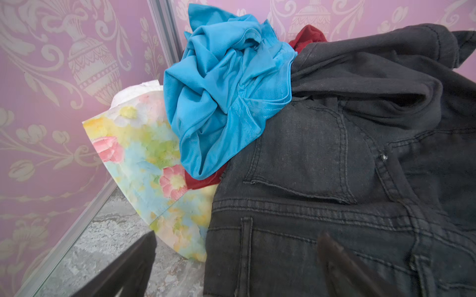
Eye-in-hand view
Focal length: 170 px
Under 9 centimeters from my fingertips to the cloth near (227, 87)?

no

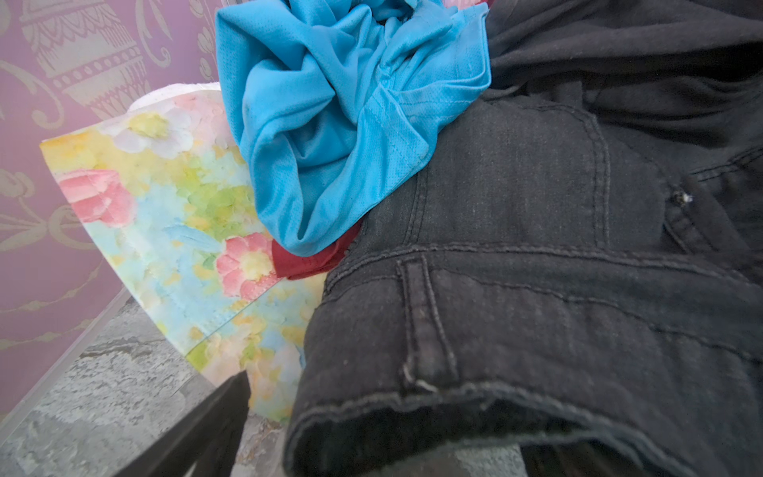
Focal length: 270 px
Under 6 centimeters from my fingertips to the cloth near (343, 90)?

no

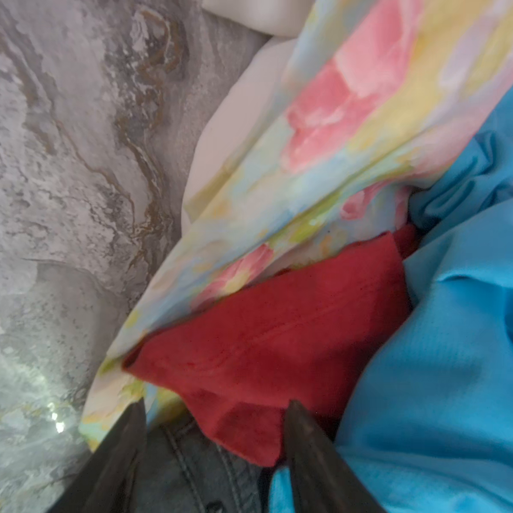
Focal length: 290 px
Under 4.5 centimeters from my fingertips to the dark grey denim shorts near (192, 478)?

no

